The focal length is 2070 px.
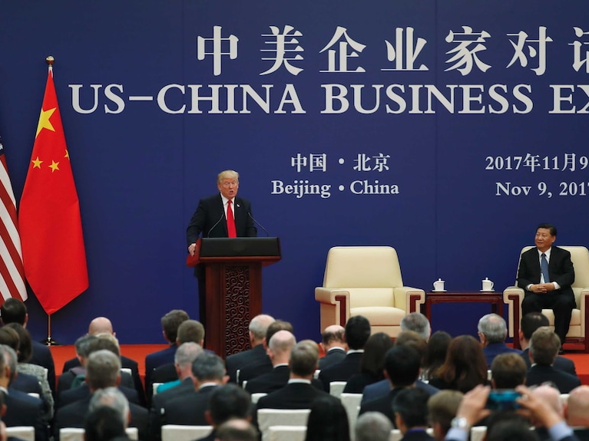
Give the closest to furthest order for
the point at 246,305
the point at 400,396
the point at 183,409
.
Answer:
the point at 400,396 < the point at 183,409 < the point at 246,305

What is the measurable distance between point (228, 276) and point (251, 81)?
5.82 meters

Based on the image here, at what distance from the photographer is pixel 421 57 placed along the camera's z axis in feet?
66.1

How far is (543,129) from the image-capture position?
796 inches

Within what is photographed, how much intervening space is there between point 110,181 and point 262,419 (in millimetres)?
11219

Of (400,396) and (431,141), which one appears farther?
(431,141)

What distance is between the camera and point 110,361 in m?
8.74

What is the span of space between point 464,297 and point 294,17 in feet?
11.3

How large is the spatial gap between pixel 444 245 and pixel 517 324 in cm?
209

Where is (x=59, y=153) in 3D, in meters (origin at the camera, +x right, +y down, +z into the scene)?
(-2.20, -0.63, 19.34)

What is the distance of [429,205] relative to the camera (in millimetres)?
20240

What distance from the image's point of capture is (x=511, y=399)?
27.5 feet

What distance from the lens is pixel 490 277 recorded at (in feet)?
66.4

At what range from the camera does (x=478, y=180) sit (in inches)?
796

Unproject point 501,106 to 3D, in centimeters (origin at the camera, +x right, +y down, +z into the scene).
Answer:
(202, -112, 2016)

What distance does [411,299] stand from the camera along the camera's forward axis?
59.5 feet

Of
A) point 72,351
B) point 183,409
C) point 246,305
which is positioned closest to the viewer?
point 183,409

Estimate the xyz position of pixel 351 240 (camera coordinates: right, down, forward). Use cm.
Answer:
(55, 19, 2014)

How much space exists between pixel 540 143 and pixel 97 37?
4.43m

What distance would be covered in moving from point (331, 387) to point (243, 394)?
3.20m

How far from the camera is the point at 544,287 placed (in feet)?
60.8

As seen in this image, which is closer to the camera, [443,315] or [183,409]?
[183,409]
